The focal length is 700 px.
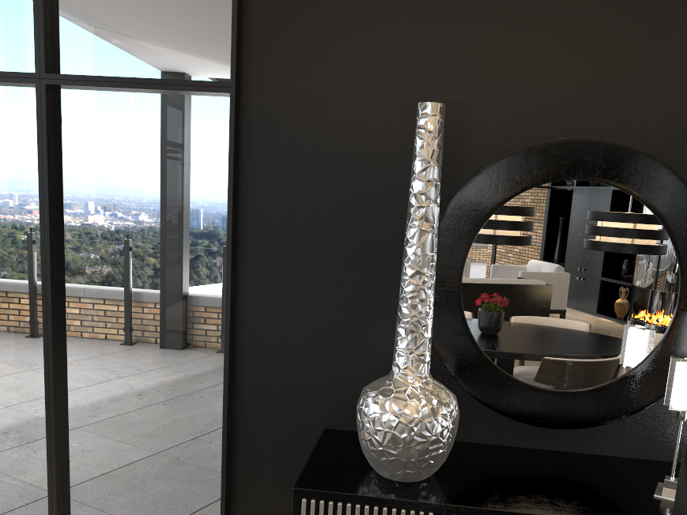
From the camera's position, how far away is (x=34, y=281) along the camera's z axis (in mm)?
2831

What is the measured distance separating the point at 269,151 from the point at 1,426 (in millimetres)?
1621

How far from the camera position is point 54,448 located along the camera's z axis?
9.26 ft

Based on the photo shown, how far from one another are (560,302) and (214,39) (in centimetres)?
159

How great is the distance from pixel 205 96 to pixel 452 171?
0.96m

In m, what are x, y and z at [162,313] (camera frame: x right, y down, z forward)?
(-0.72, 0.22, 2.77)

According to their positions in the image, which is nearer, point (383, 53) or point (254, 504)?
point (383, 53)

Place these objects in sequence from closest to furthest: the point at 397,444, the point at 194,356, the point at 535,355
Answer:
the point at 397,444, the point at 535,355, the point at 194,356

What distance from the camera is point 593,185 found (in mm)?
2498

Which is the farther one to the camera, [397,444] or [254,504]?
[254,504]

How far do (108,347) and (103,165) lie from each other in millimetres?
714

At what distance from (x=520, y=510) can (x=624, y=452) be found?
74 cm

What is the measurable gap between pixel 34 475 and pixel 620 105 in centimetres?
273

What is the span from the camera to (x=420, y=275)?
221 centimetres

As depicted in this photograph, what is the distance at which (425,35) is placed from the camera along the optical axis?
8.39 feet

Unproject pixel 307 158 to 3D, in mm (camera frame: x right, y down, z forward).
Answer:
(-134, -364, 2650)

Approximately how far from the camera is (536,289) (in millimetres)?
2553

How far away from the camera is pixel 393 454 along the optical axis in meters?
2.16

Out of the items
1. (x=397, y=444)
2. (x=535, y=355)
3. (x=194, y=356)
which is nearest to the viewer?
(x=397, y=444)

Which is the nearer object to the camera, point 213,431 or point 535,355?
point 535,355

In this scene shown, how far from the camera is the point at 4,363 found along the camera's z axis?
2878 mm

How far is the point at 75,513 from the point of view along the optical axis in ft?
9.51

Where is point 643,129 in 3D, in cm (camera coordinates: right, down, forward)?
(105, -44, 248)
